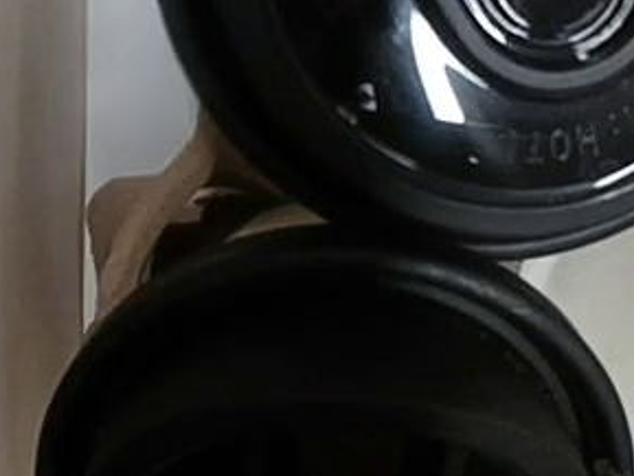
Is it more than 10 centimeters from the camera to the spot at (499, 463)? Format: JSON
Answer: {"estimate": false}
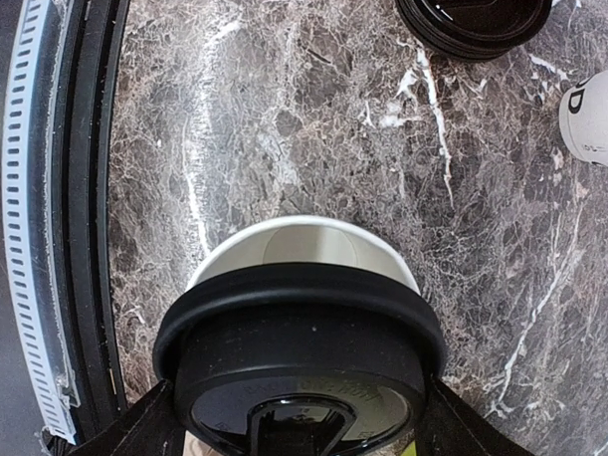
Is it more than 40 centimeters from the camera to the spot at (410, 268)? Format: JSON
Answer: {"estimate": false}
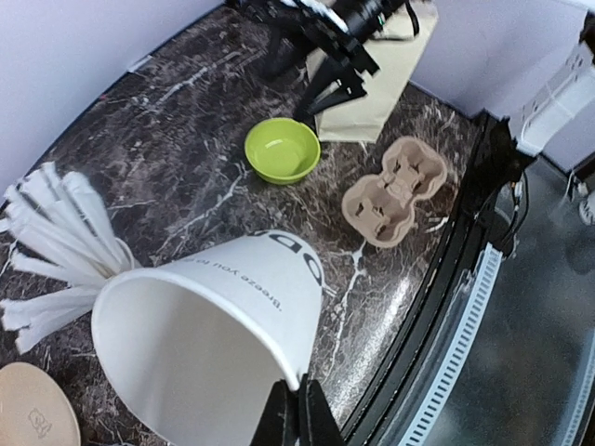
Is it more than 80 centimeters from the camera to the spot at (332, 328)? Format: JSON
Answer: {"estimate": false}
